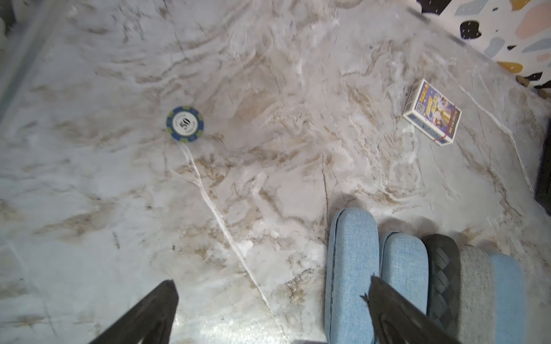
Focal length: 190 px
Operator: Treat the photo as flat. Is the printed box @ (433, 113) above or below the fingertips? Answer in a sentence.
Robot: In the photo, the printed box @ (433, 113) is above the fingertips.
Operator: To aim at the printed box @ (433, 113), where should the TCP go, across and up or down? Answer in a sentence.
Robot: 0.248 m to the right and 0.036 m up should do it.
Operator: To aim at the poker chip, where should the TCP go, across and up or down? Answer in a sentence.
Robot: 0.100 m to the left and 0.043 m up should do it.
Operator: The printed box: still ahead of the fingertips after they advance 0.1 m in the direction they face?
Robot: Yes.
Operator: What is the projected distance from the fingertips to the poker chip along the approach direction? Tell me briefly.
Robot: 0.164 m forward.
